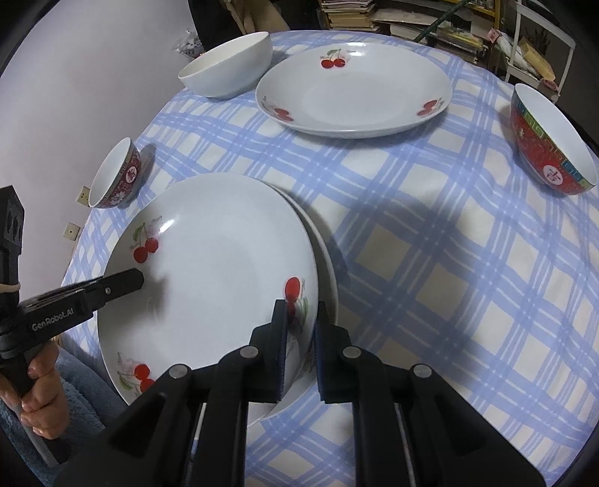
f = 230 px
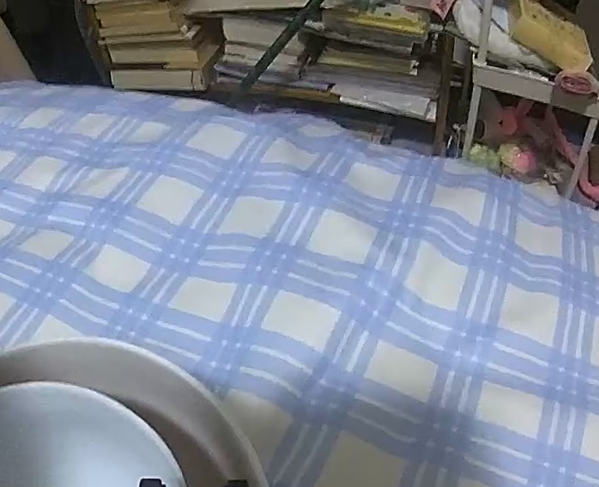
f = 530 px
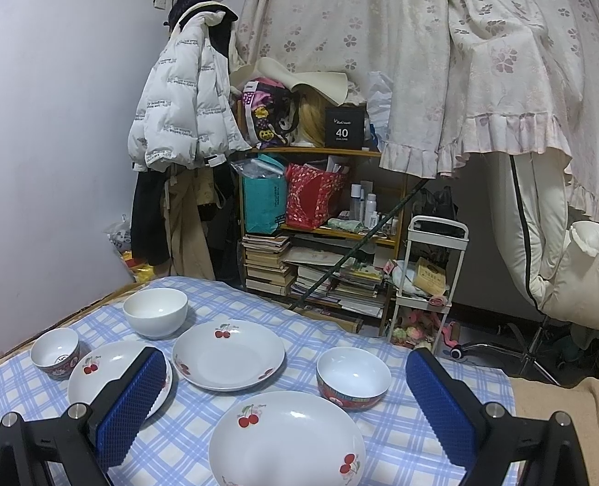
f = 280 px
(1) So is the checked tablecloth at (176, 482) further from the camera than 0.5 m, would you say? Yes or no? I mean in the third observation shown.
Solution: No.
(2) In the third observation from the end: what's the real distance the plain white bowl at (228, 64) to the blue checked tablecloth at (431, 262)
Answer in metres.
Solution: 0.277 m.
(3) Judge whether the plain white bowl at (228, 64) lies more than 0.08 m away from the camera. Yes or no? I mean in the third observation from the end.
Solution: Yes.
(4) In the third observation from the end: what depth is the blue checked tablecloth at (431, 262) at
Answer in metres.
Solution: 0.131 m.
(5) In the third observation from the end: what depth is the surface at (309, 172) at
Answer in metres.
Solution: 0.175 m.
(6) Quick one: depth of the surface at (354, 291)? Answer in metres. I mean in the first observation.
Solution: 0.143 m.
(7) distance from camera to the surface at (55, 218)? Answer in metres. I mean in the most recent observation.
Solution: 0.923 m.
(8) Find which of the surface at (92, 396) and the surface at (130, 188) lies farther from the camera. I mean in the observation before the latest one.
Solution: The surface at (130, 188).
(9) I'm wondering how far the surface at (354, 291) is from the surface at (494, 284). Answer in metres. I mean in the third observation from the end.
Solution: 0.100 m.
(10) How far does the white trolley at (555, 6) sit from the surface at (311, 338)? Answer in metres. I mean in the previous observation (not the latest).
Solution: 0.724 m.
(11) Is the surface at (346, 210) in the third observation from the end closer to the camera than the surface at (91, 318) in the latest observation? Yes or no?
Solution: Yes.
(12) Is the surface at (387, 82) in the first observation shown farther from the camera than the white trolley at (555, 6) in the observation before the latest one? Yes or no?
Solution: No.
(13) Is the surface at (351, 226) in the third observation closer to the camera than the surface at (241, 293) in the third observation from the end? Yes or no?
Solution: No.
